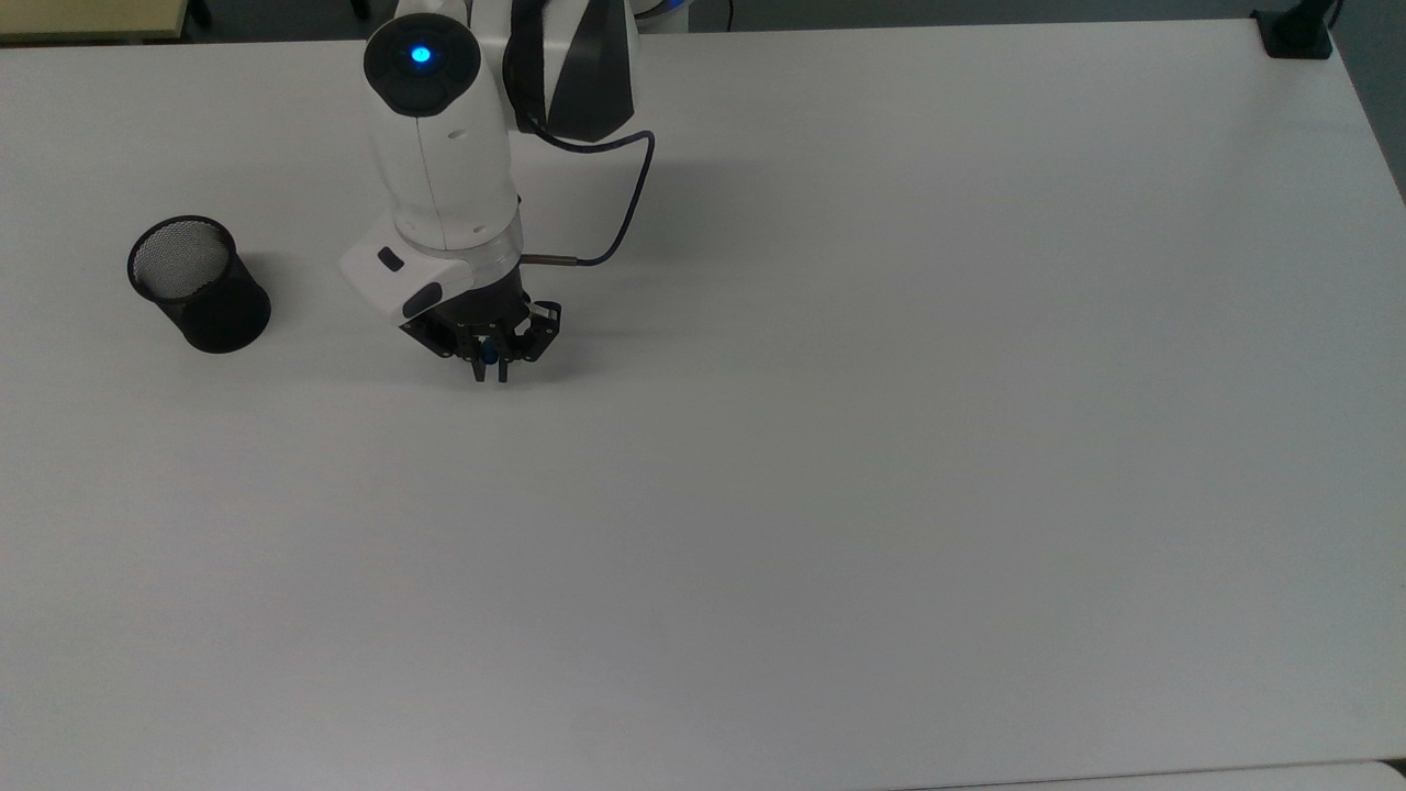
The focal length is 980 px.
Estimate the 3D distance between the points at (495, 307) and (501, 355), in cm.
10.0
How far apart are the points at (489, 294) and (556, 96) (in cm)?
15.7
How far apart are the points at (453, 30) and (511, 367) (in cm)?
34.1
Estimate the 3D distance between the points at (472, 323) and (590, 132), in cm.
17.6
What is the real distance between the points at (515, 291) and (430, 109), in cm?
20.5
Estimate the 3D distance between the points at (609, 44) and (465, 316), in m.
0.23
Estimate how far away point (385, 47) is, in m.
0.58
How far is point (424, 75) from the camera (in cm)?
57.2
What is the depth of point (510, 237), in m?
0.69
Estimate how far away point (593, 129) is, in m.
0.68
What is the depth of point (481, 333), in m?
0.81
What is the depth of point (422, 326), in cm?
80.4
